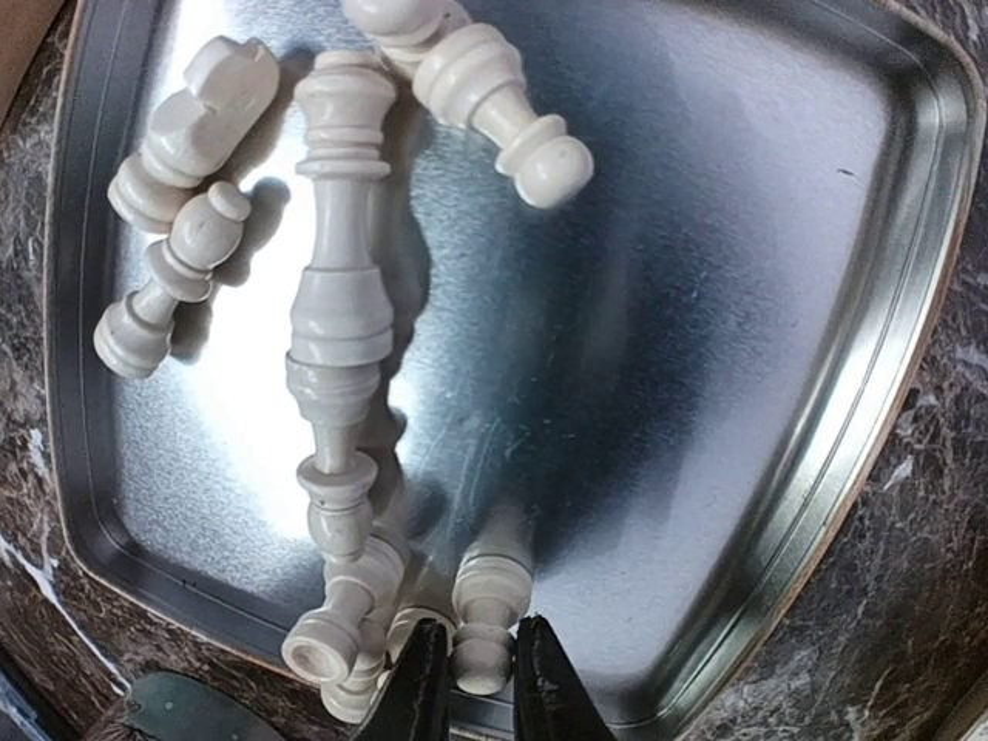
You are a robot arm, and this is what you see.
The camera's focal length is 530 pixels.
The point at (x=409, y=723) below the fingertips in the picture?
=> yes
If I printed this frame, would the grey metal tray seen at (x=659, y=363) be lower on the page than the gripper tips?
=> no
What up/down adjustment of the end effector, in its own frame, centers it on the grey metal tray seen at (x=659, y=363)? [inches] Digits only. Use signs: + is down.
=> -2.0
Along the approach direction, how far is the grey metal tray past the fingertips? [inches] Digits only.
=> 0.7
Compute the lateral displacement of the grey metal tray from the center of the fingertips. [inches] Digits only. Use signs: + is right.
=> 1.2
